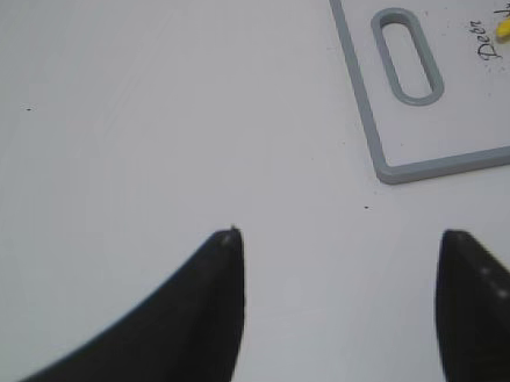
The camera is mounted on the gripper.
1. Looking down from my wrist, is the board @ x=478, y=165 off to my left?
no
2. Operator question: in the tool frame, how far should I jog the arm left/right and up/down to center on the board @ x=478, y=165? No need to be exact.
right: 10 cm, down: 9 cm
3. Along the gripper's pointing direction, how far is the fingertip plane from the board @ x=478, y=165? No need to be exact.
26 cm
